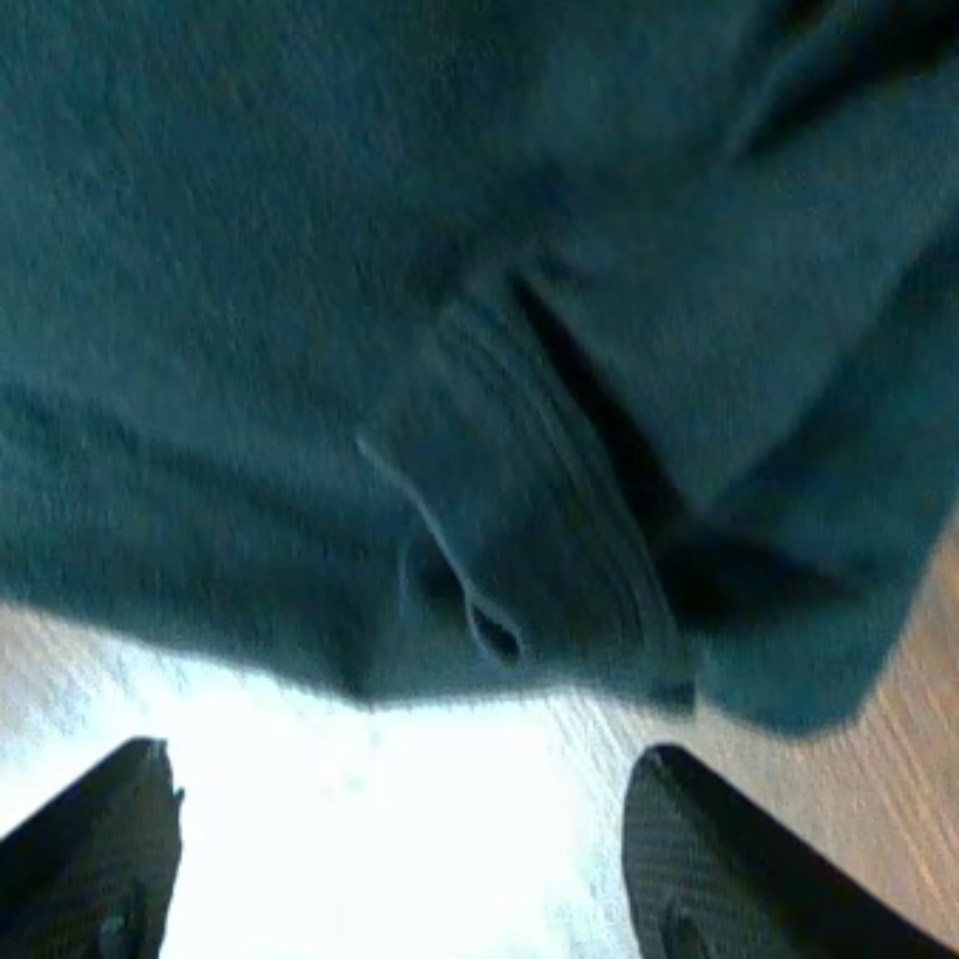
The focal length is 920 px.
Centering the tool tip on the fabric located at [367, 313] calls for a sideways translation of 7 millimeters to the left.
Looking through the wrist camera, the vertical separation between the gripper's forward line and the fabric located at [367, 313] is 23 millimeters up.
The remaining forward travel before the fingers are even with the fabric located at [367, 313] is 94 millimeters.
